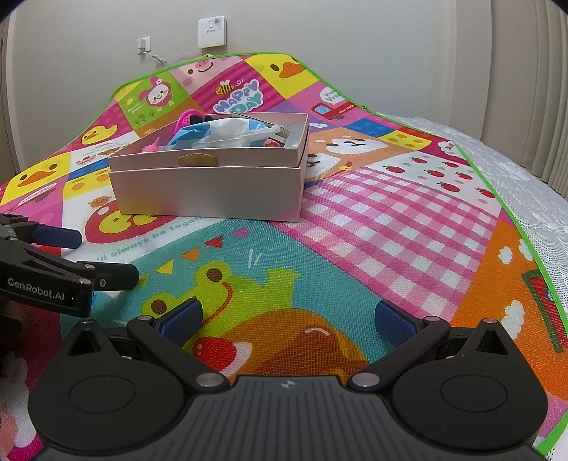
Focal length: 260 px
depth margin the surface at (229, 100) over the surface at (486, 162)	7.3 in
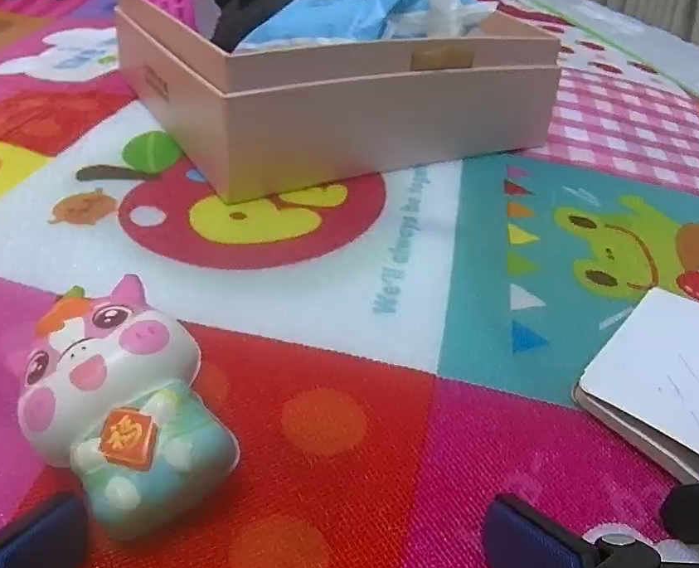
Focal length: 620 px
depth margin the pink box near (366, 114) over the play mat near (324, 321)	2.8 in
